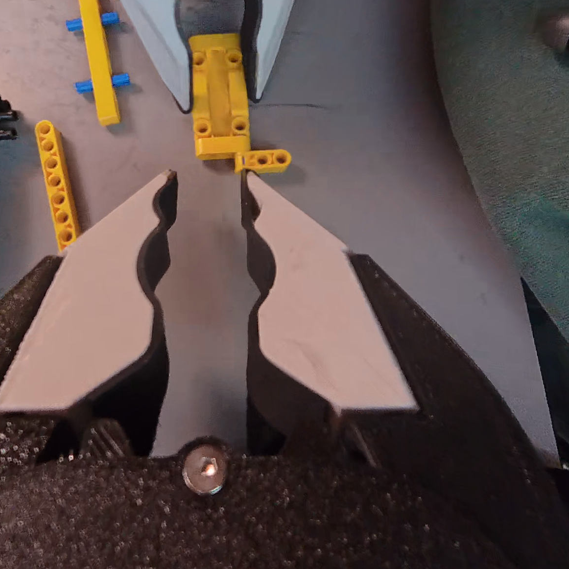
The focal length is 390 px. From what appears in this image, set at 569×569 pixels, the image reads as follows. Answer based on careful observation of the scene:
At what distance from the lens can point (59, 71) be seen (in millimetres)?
152

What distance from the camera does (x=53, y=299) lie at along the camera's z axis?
0.08m

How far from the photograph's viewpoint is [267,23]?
5.26 inches

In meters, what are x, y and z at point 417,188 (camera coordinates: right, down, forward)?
(0.055, -0.043, 0.178)

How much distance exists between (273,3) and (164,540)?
15.4 centimetres

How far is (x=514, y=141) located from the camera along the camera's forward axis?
140 millimetres

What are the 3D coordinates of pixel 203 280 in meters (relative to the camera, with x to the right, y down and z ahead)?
(-0.035, -0.003, 0.161)

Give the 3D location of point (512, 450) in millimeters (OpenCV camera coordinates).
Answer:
(32, 23, 70)

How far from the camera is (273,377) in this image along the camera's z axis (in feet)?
0.25

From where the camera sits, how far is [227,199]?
16.4cm

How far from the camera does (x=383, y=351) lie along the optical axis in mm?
80

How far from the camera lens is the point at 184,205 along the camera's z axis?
0.527 feet

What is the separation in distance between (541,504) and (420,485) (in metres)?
0.01

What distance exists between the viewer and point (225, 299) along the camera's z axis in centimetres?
16.3
